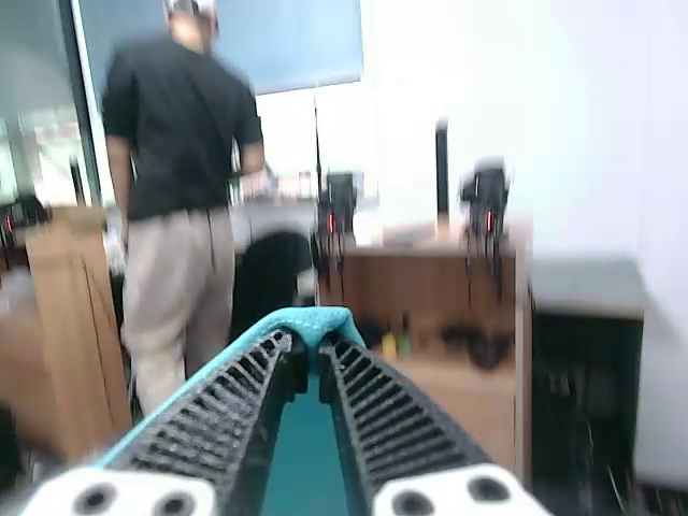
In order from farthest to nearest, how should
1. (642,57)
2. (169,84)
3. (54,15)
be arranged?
(54,15)
(642,57)
(169,84)

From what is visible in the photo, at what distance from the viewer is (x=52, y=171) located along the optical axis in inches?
96.49

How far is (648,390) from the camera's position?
1.326 m

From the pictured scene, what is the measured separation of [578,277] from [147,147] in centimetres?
107.3

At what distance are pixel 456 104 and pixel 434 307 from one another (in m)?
0.655

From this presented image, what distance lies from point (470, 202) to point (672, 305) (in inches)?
26.86

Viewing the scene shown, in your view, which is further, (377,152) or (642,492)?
(377,152)

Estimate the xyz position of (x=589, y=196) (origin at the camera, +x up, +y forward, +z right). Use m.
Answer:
(0.150, 1.338, 0.684)

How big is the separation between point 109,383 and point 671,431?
1.586 m

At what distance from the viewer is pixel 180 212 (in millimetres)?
1082

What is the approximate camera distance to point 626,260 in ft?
4.348

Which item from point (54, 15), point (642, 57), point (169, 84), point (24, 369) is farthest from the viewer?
point (54, 15)

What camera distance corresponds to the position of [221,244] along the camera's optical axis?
1.197 m

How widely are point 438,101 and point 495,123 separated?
0.612ft

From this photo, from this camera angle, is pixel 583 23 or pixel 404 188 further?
pixel 404 188

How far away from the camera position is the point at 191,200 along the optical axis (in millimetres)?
1095

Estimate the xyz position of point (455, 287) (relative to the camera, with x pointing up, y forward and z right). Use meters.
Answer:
(-0.086, 1.148, 0.274)

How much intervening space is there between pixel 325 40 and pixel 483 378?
120.5 cm

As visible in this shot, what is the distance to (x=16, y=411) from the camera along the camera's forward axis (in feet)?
5.014

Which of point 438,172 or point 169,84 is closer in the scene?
point 169,84

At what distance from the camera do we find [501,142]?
1423 mm

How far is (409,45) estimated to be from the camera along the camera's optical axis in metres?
1.513

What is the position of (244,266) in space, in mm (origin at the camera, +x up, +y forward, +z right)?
(-48, 1565, -301)
